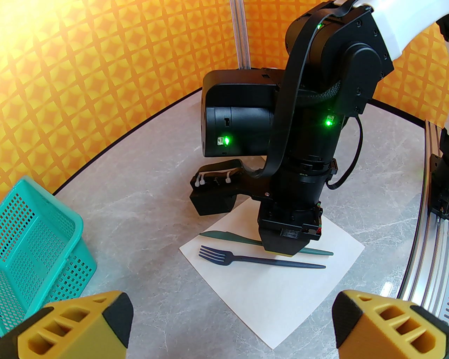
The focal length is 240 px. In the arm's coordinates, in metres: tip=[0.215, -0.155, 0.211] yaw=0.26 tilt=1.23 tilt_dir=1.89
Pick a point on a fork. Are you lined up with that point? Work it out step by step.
Fork: pixel (220, 257)
Spot straight below the gripper: (243, 339)
Error right in the image ≈ -0.024 m
Error up in the image ≈ 0.119 m
Image right, in the arm's axes = (cos(yaw), sin(yaw)) = (cos(0.26), sin(0.26)) = (0.966, 0.257)
Image up, in the arm's axes = (-sin(yaw), cos(yaw)) = (-0.257, 0.966)
Move = error right × image right + error up × image up = -0.024 × (0.966, 0.257) + 0.119 × (-0.257, 0.966) = (-0.054, 0.109) m
Goal = tip + move = (0.215, -0.155) + (-0.054, 0.109) = (0.161, -0.046) m
Length of the move = √((-0.054)² + 0.109²) = 0.122 m
Lined up (within 0.02 m)? 0.122 ≥ 0.02, so no
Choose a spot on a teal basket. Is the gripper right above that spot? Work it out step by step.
Teal basket: pixel (47, 263)
Spot straight below the gripper: (243, 339)
Error right in the image ≈ -0.376 m
Error up in the image ≈ 0.104 m
Image right, in the arm's axes = (cos(yaw), sin(yaw)) = (cos(0.26), sin(0.26)) = (0.966, 0.257)
Image up, in the arm's axes = (-sin(yaw), cos(yaw)) = (-0.257, 0.966)
Move = error right × image right + error up × image up = -0.376 × (0.966, 0.257) + 0.104 × (-0.257, 0.966) = (-0.390, 0.004) m
Goal = tip + move = (0.215, -0.155) + (-0.390, 0.004) = (-0.175, -0.151) m
Length of the move = √((-0.390)² + 0.004²) = 0.390 m
Lined up (within 0.02 m)? 0.390 ≥ 0.02, so no
